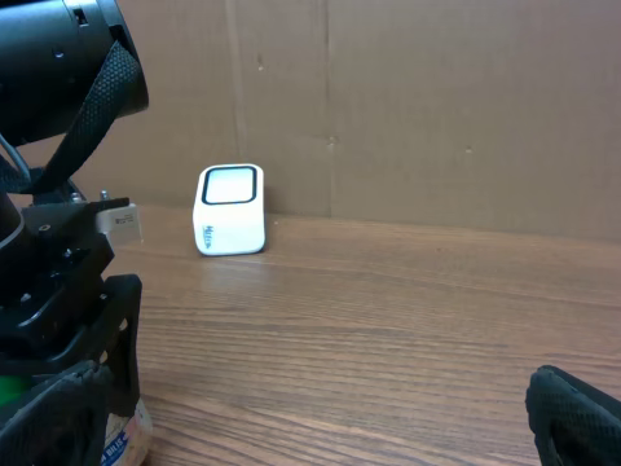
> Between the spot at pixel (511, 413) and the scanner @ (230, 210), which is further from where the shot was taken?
the scanner @ (230, 210)
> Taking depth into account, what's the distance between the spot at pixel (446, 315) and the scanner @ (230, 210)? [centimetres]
28.9 cm
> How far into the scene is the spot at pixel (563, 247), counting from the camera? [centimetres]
53.9 cm
